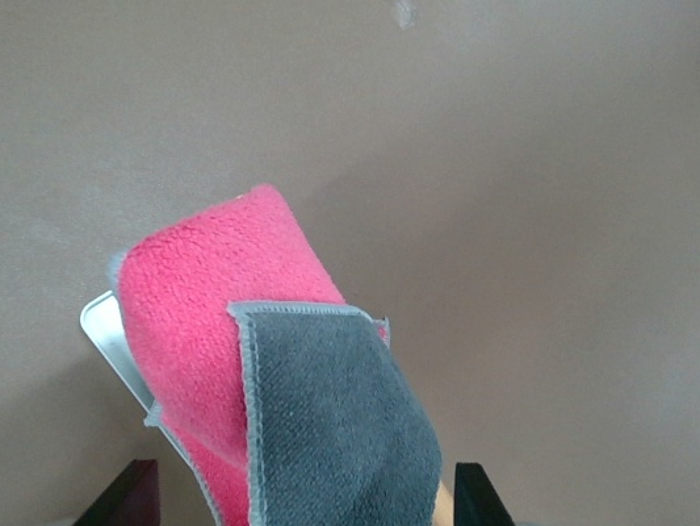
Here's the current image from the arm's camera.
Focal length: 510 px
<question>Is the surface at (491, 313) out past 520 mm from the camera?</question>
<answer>No</answer>
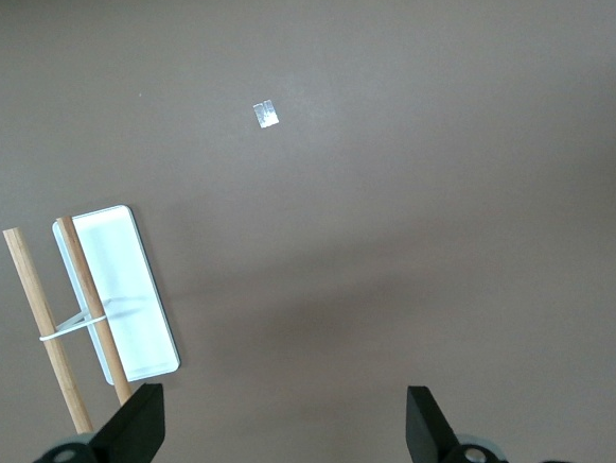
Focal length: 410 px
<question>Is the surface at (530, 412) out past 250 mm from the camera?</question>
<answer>Yes</answer>
